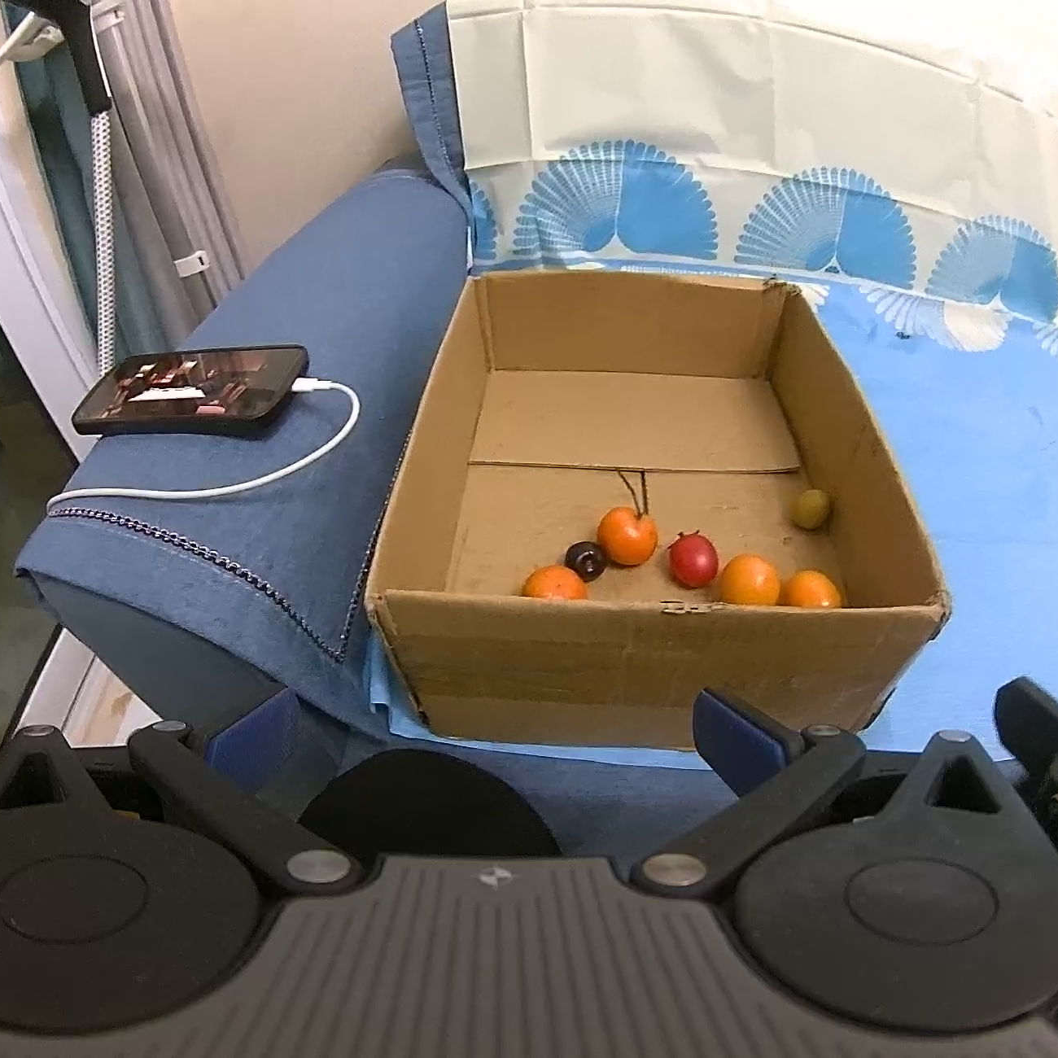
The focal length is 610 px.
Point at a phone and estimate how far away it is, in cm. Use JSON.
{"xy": [201, 391], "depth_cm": 32.6}
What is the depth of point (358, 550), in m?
0.364
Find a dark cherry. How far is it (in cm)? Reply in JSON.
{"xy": [586, 556], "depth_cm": 37.3}
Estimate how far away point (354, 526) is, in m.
0.363
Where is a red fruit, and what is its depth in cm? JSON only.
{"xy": [694, 560], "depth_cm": 36.1}
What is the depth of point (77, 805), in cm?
6.2
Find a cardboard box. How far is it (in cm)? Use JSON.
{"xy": [563, 380], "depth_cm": 53.1}
